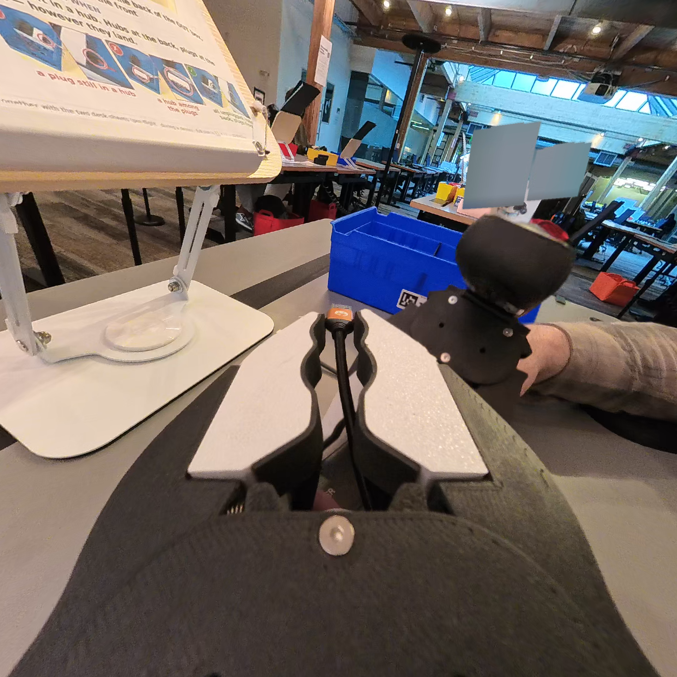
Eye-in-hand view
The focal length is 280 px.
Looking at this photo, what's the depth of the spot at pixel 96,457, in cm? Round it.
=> From the look of it, the spot at pixel 96,457 is 19 cm from the camera.
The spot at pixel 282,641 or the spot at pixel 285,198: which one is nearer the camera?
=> Depth-wise, of the spot at pixel 282,641 and the spot at pixel 285,198, the nearer is the spot at pixel 282,641.
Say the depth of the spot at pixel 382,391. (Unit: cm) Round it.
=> Measured from the camera, the spot at pixel 382,391 is 8 cm away.
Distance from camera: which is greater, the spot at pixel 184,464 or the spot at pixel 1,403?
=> Out of the spot at pixel 184,464 and the spot at pixel 1,403, the one further from the camera is the spot at pixel 1,403.
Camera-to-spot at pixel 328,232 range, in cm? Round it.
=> The camera sees the spot at pixel 328,232 at a depth of 71 cm.
